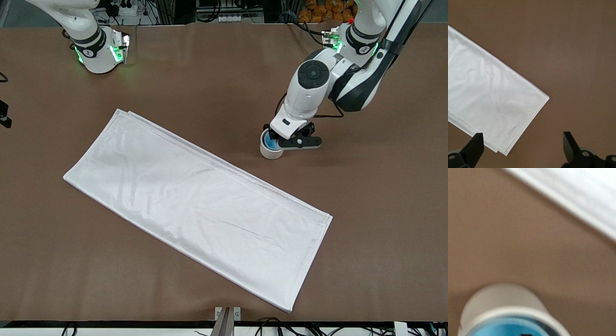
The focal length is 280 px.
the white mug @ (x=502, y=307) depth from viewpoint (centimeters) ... 19.9
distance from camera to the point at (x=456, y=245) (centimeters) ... 26.8
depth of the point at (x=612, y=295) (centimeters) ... 30.3
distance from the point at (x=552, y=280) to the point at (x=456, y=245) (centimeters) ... 10.1
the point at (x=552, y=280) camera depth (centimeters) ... 29.0
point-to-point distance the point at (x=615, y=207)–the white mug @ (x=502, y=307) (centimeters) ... 15.5
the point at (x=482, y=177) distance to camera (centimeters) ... 26.3
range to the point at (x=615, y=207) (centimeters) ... 28.6
